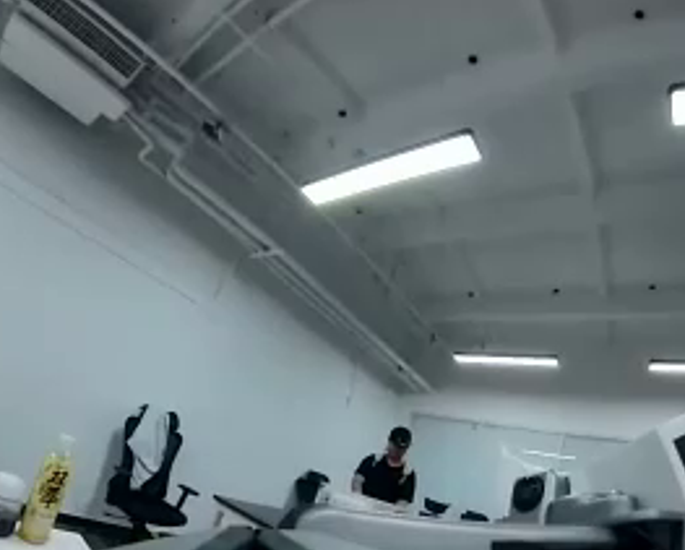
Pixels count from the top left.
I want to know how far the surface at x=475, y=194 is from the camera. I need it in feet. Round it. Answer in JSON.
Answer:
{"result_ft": 12}
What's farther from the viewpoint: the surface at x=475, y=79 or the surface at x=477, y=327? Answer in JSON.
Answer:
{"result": "surface at x=477, y=327"}
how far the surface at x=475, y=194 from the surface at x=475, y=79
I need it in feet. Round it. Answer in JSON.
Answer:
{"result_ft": 4}
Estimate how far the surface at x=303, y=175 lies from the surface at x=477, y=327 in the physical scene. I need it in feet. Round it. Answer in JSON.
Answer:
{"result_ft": 11}
